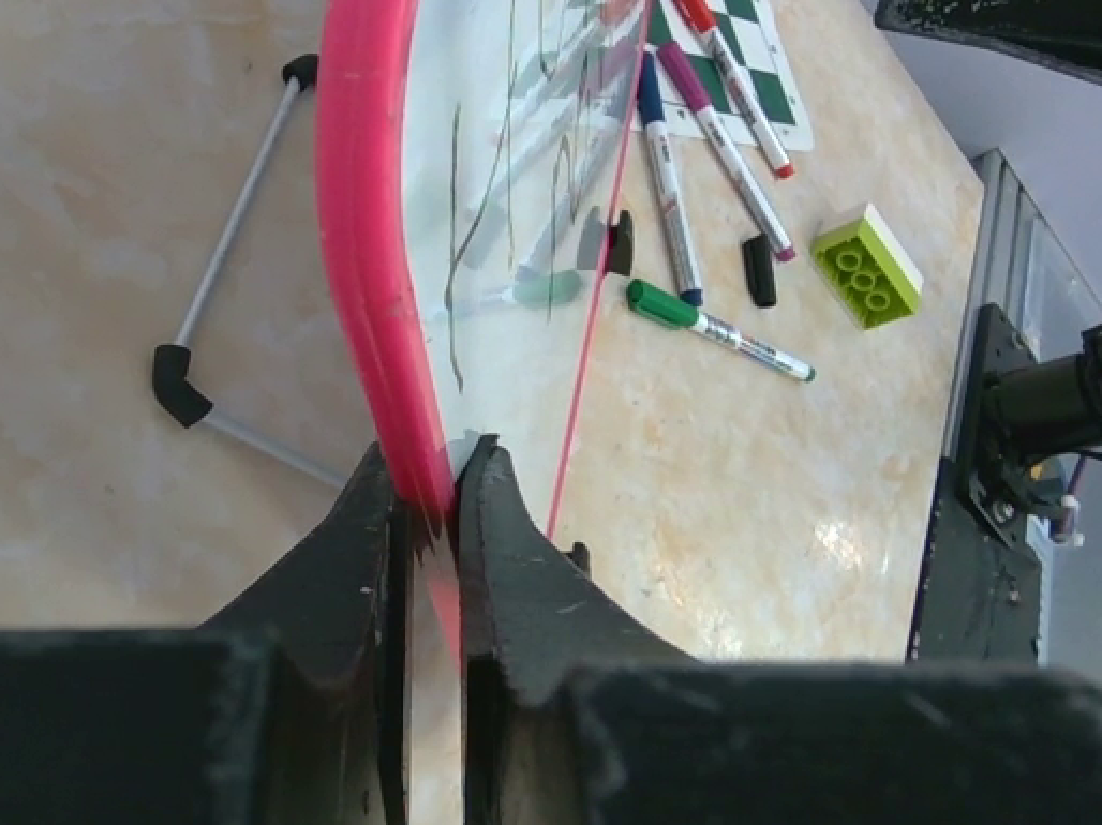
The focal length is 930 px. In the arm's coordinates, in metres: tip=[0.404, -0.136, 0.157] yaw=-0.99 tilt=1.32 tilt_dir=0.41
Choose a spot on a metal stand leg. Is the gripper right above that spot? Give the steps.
Metal stand leg: pixel (185, 403)
Where the gripper would land: (146, 589)
Gap right in the image ≈ 0.004 m
Gap up in the image ≈ 0.055 m
Image right, in the arm's axes = (cos(yaw), sin(yaw)) = (cos(-0.99), sin(-0.99)) = (0.549, -0.836)
Image up, in the arm's axes = (-sin(yaw), cos(yaw)) = (0.836, 0.549)
Move = gap right · image right + gap up · image up = 0.004 · (0.549, -0.836) + 0.055 · (0.836, 0.549) = (0.048, 0.027) m
Target = tip + move = (0.404, -0.136) + (0.048, 0.027) = (0.452, -0.109) m
Distance to move = √(0.048² + 0.027²) = 0.055 m
Lined up (within 0.02 m)? 0.055 ≥ 0.02, so no
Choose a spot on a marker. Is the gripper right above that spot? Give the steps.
Marker: pixel (678, 67)
Where the gripper would land: (146, 589)
Gap right in the image ≈ 0.262 m
Gap up in the image ≈ 0.309 m
Image right, in the arm's axes = (cos(yaw), sin(yaw)) = (cos(-0.99), sin(-0.99)) = (0.549, -0.836)
Image up, in the arm's axes = (-sin(yaw), cos(yaw)) = (0.836, 0.549)
Move = gap right · image right + gap up · image up = 0.262 · (0.549, -0.836) + 0.309 · (0.836, 0.549) = (0.402, -0.049) m
Target = tip + move = (0.404, -0.136) + (0.402, -0.049) = (0.806, -0.185) m
Distance to move = √(0.402² + (-0.049)²) = 0.405 m
Lined up (within 0.02 m)? 0.405 ≥ 0.02, so no
